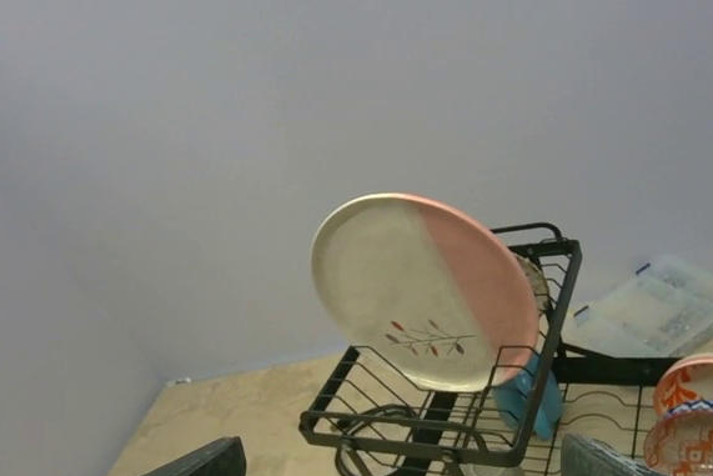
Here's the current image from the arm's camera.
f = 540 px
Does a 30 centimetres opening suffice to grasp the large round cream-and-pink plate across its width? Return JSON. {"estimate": true}
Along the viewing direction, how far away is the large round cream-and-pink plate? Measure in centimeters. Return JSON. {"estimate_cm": 45.8}
